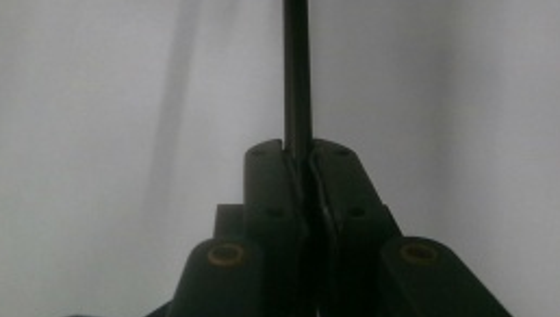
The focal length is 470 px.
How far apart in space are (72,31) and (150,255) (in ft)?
0.25

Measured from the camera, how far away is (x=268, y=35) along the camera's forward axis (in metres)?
0.16

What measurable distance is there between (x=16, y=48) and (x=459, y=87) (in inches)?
5.76

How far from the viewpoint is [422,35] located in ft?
0.55

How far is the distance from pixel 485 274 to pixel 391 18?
3.57 inches

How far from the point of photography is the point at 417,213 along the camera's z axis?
15.4 centimetres

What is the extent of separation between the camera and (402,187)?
0.15 metres

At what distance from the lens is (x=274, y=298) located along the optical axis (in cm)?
7.8

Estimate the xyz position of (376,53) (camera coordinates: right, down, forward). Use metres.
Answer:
(0.033, -0.036, 0.162)

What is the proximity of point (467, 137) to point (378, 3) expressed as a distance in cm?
5.6

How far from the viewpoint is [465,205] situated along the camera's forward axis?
157 mm

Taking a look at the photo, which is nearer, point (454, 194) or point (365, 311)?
point (365, 311)

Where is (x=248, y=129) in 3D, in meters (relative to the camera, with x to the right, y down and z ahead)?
(-0.010, -0.009, 0.150)

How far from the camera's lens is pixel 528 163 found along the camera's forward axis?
0.537 ft

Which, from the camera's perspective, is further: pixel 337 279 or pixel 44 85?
pixel 44 85

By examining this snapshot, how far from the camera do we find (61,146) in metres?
0.14

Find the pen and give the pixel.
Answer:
(298, 53)

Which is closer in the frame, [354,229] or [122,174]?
[354,229]
